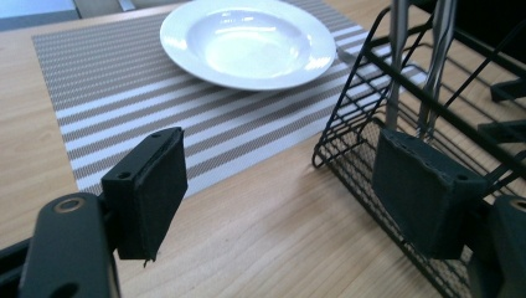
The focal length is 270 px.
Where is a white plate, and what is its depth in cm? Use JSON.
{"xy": [251, 45], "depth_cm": 36.4}
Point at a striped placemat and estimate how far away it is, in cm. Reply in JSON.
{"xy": [124, 96], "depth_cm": 28.8}
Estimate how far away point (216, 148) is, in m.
0.258
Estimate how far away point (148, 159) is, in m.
0.077
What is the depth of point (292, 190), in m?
0.239
